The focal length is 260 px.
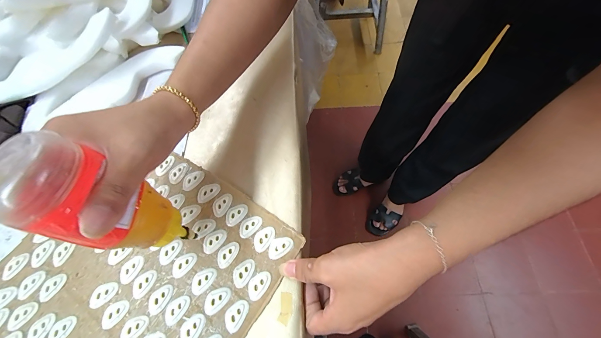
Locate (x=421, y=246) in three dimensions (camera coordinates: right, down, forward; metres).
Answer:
(0.086, 0.055, 0.182)

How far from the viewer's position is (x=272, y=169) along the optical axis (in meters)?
0.294

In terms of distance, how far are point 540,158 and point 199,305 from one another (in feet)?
0.978

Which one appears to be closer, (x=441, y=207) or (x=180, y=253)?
(x=441, y=207)

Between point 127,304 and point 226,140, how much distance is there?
0.622ft

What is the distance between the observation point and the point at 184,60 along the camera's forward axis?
9.36 inches

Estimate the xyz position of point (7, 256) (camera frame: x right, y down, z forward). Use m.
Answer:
(-0.296, 0.089, 0.259)

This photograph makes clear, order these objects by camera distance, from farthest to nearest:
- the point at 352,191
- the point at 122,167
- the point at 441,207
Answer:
the point at 352,191
the point at 441,207
the point at 122,167

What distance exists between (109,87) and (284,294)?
349mm

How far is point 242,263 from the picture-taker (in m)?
0.247

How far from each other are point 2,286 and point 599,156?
500mm

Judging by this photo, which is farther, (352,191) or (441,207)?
(352,191)

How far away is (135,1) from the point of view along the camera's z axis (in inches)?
13.09

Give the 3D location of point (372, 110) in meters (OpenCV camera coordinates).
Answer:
(0.328, -0.264, 1.162)

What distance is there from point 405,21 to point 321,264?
157.7 cm

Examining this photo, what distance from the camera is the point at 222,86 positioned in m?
0.266

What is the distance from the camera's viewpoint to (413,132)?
0.754 meters

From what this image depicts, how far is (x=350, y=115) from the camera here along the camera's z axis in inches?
46.51

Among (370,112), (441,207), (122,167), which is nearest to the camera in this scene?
(122,167)

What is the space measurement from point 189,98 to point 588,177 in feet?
0.982

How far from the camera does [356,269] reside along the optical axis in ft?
0.631

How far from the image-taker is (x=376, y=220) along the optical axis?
0.964m

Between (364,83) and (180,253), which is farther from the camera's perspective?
(364,83)
